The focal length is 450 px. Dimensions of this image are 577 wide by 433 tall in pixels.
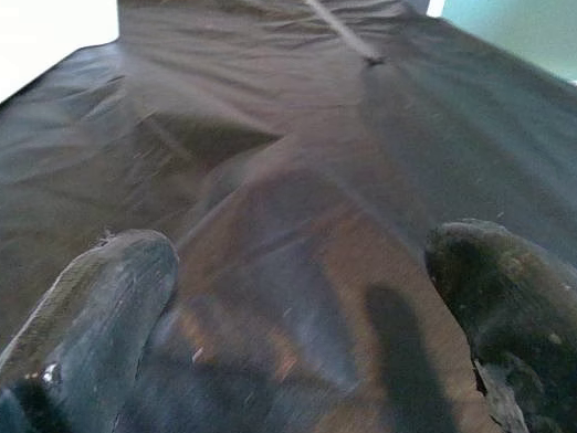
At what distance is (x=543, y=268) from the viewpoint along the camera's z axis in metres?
0.072

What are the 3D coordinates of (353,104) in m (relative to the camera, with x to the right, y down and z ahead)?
(0.038, -0.067, 0.266)

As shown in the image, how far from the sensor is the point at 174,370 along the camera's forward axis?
109 mm

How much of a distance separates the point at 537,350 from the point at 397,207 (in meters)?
0.107

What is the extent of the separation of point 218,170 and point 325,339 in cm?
9.2

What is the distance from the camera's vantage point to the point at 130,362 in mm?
79

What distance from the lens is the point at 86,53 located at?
304mm

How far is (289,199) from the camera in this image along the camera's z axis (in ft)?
0.549

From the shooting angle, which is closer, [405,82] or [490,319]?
[490,319]

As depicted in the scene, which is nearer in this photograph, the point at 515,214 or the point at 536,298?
the point at 536,298

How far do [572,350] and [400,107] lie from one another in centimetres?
21.9

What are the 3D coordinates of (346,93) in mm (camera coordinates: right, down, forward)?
(36, -77, 279)

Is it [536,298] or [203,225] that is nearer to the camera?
[536,298]

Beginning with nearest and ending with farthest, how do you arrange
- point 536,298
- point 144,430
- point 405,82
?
point 536,298 → point 144,430 → point 405,82

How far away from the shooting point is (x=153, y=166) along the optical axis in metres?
0.189

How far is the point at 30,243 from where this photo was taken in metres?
0.143

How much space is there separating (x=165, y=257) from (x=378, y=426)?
6.2 centimetres

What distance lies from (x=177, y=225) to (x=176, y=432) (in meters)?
0.073

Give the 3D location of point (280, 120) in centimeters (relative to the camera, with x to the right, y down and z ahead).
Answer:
(-0.5, -5.0, 23.3)

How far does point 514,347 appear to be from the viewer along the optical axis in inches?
2.94

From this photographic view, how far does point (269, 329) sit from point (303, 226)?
1.81 inches

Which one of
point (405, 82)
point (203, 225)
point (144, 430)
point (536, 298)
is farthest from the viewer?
point (405, 82)

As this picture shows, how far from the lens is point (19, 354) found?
0.058 m
